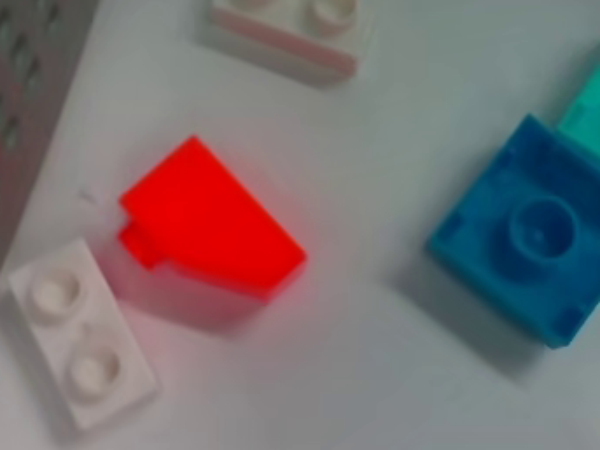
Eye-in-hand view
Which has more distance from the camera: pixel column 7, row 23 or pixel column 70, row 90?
Pixel column 70, row 90

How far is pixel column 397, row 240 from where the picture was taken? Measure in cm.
Around 21.0 cm

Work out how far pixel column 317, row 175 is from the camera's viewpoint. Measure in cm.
Around 21.2 cm

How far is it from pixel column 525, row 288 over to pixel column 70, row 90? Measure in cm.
Around 9.8 cm

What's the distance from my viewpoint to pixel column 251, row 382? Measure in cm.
Around 20.3 cm

